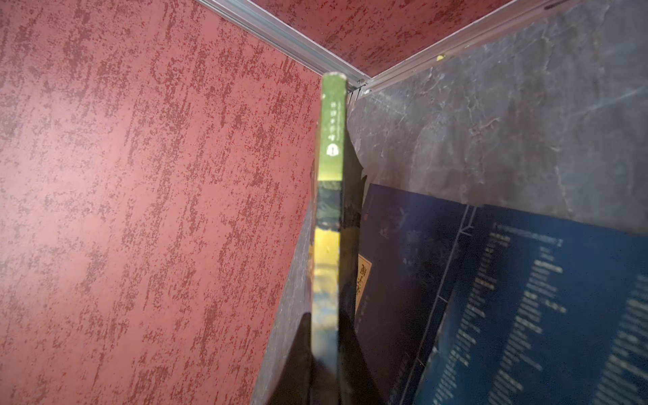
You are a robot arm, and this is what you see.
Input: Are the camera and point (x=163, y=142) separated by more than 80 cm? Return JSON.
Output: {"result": false}
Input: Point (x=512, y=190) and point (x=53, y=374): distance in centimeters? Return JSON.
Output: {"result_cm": 65.6}
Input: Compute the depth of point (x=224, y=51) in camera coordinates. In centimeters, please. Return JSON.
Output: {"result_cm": 40.3}
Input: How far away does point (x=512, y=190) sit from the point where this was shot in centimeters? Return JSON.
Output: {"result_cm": 15.8}
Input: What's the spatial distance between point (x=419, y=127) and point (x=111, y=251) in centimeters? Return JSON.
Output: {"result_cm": 49.3}
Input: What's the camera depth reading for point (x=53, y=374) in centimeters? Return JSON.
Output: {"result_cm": 36.3}
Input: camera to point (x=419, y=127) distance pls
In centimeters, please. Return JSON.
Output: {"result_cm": 25.4}
